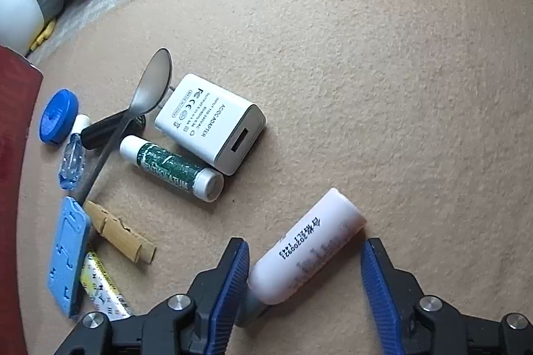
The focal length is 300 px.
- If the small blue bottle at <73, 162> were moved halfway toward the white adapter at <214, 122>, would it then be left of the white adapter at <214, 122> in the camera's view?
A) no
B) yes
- B) yes
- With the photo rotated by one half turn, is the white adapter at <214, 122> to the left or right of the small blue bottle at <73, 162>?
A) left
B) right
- A) left
